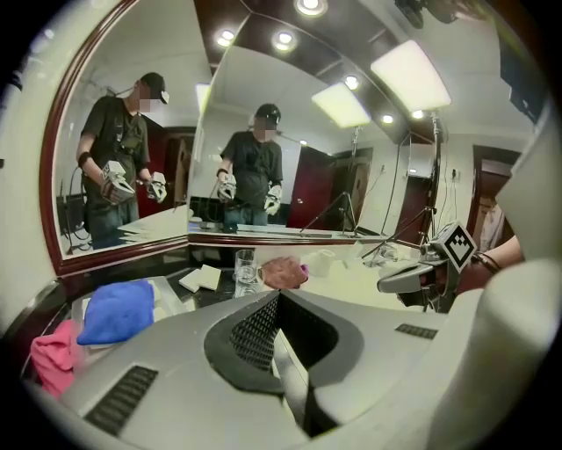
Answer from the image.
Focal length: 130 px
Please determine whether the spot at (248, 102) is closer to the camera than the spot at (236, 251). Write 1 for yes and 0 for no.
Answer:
0
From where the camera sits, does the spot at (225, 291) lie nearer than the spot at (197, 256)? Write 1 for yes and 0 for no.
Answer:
1
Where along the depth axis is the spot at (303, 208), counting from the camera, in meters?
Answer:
2.081 metres.
